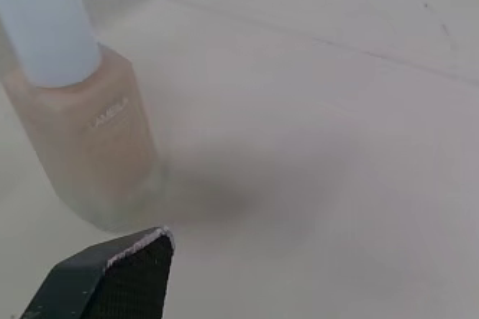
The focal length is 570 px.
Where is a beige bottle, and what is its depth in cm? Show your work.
Position in the image: (74, 92)
Edges: (11, 98), (110, 49)
Apparent size = √((110 − 11)² + (98 − 49)²) = 110 px
Physical size ≈ 3.5 cm
Depth = focal length × physical size / apparent size = 570 × 3.5 / 110 = 18.1 cm
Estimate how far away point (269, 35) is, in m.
0.295
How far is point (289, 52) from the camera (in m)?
0.285
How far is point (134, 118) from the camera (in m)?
0.198
